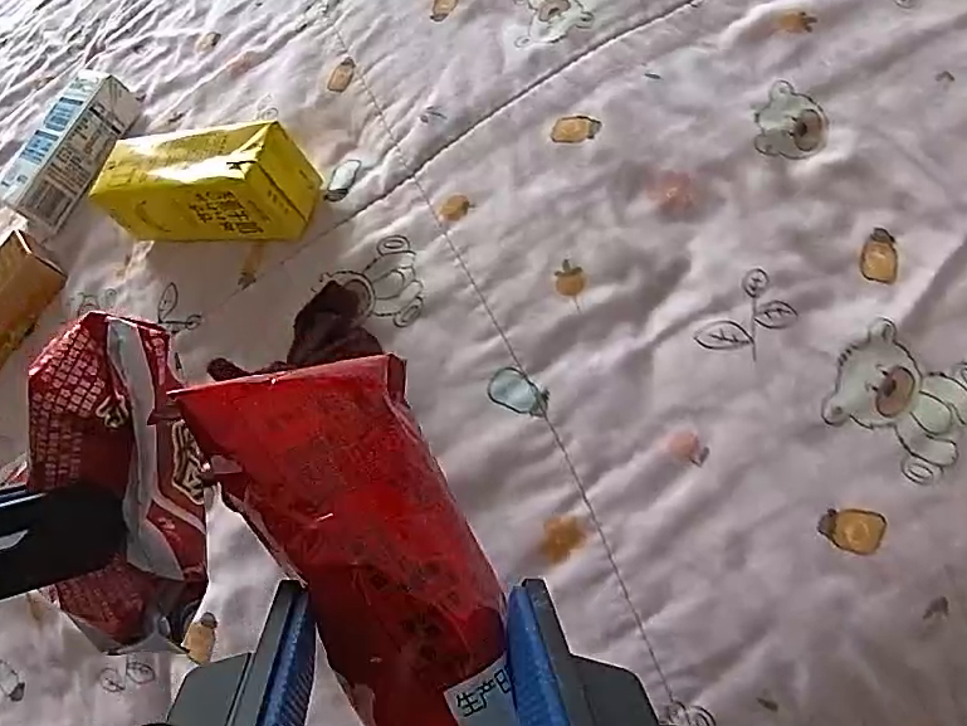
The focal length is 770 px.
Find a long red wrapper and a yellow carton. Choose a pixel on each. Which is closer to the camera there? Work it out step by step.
Long red wrapper: at (320, 454), depth ≈ 12.5 cm
Yellow carton: at (243, 181), depth ≈ 33.2 cm
Compare the depths: 12.5 < 33.2
Closer to the camera: long red wrapper
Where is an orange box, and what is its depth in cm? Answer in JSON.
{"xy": [19, 278], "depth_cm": 42.5}
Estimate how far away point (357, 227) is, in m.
0.36
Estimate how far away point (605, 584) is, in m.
0.26
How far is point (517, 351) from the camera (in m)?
0.30
